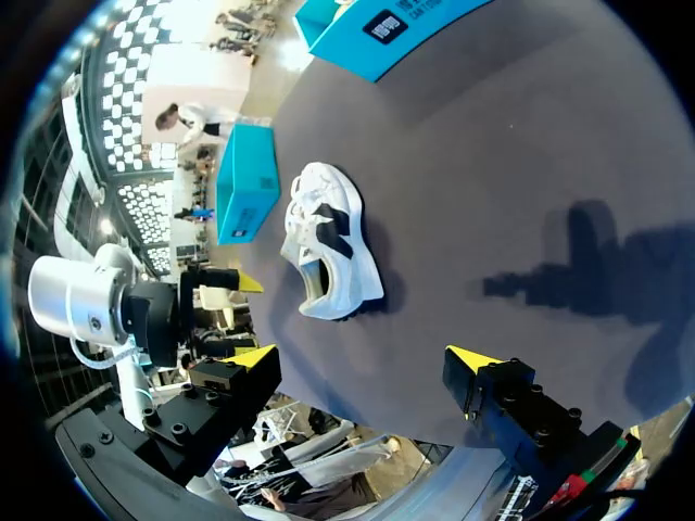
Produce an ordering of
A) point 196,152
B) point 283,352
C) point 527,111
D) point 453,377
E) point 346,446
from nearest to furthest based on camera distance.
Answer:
point 453,377
point 527,111
point 283,352
point 346,446
point 196,152

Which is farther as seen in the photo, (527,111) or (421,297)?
(421,297)

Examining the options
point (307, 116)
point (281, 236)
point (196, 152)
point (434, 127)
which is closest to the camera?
point (434, 127)

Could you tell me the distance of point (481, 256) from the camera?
242 millimetres

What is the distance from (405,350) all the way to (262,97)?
446.6cm

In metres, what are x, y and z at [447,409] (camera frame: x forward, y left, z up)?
(0.285, -0.131, -0.220)

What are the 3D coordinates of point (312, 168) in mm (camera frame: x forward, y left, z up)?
(381, 91, 178)

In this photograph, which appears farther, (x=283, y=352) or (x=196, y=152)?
(x=196, y=152)

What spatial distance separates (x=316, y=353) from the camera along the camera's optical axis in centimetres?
54.7

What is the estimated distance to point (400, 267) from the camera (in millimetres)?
334

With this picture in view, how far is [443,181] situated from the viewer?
0.873 feet

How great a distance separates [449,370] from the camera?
3.99 inches

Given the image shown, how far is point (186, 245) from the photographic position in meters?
5.551

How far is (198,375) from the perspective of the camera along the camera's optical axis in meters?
0.063

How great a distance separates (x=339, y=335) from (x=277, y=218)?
0.392m

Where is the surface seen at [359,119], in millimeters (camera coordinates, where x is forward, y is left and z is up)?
(356, 5, 269)

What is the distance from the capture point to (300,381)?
0.660 metres

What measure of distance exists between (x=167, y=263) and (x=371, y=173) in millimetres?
7706

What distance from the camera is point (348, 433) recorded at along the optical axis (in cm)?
167.5

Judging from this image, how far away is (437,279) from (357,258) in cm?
12.6

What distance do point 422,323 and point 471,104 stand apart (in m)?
0.311

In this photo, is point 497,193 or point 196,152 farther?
point 196,152

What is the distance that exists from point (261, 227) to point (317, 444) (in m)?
1.627
